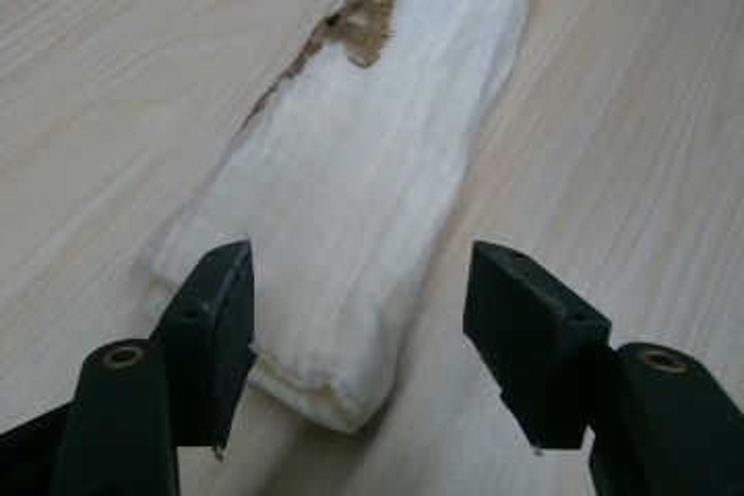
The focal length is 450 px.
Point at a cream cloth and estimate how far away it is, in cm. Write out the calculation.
Pixel: (335, 180)
Endpoints: (237, 143), (444, 220)
Apparent size = sqrt((444 - 237)^2 + (220 - 143)^2) = 221 px
Actual size: about 6.3 cm
Depth = focal length * actual size / apparent size = 450 * 6.3 / 221 = 12.8 cm
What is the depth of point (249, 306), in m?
0.092
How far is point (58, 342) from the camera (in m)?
0.124
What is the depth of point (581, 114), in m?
0.170
